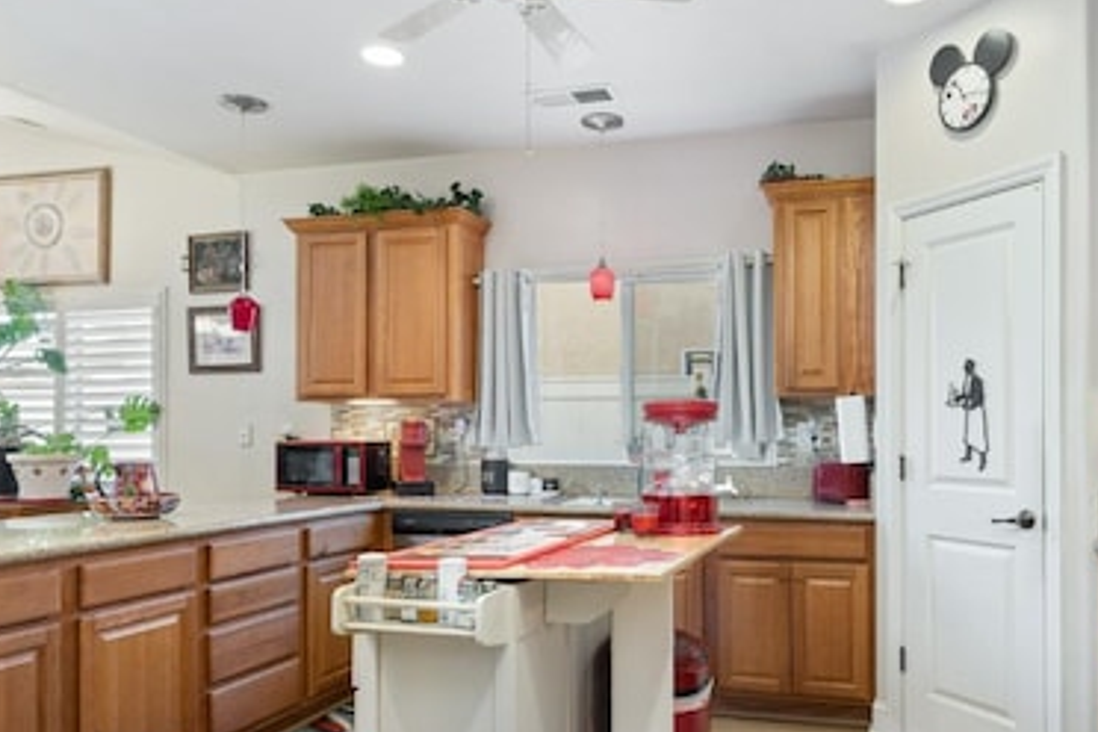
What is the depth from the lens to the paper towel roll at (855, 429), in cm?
399.4
